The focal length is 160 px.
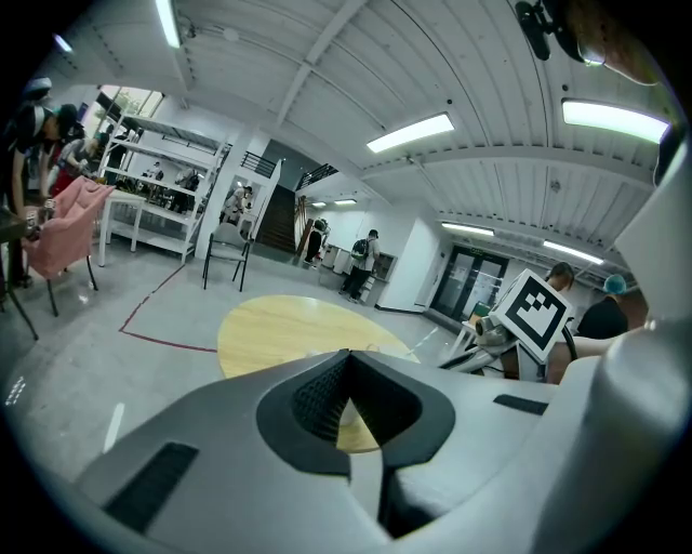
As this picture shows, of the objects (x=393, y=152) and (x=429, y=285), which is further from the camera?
(x=429, y=285)

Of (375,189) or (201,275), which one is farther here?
(375,189)

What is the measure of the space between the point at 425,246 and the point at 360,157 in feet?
9.070

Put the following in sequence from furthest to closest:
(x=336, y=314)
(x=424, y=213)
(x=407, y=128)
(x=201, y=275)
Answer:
(x=424, y=213), (x=201, y=275), (x=407, y=128), (x=336, y=314)

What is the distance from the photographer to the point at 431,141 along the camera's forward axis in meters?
1.808

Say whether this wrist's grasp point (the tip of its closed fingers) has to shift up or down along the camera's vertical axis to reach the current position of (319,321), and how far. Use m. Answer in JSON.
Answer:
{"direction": "down", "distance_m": 0.111}

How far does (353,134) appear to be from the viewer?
91.98 inches

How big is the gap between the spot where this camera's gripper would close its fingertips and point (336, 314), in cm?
57.9

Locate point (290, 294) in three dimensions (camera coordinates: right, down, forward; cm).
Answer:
(-95.0, 33.3, 262.3)

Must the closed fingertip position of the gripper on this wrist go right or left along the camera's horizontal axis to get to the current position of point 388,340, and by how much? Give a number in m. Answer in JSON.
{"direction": "right", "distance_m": 0.153}

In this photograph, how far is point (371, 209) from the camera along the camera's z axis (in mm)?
4684

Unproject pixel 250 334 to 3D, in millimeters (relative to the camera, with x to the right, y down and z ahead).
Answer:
(-227, 141, 337)

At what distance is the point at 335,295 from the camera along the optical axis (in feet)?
11.824

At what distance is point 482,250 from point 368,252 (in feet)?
13.172

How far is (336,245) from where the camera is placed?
5.461 metres

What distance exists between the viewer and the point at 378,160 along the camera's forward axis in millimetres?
2872

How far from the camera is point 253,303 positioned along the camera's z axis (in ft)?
1.563

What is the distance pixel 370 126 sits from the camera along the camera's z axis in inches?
78.60

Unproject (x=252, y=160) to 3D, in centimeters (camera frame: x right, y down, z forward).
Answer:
(-449.5, -542.9, 615.9)

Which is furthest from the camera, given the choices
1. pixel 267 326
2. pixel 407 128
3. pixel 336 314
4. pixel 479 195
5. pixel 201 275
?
pixel 479 195

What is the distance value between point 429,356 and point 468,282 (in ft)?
11.664

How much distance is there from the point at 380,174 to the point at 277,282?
297.9 cm

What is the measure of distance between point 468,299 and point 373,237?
3765 millimetres

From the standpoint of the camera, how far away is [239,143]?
6.792 ft

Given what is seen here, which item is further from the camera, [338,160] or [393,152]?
[338,160]

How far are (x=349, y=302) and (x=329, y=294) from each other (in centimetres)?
48.0

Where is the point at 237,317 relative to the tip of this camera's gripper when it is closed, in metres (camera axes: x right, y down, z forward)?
(-0.295, 0.058, 0.262)
